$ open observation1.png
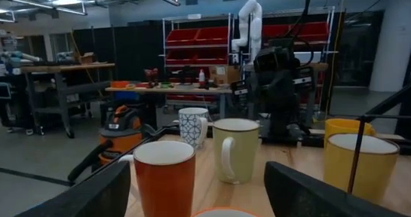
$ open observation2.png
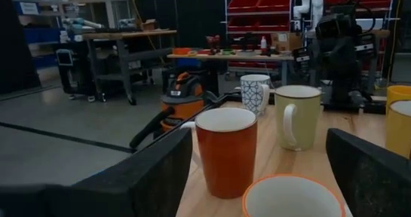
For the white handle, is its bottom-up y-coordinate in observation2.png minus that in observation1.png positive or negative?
Positive.

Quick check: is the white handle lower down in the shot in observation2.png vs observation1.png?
No.

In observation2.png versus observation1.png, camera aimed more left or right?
Left.

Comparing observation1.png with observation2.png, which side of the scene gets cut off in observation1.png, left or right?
Left.

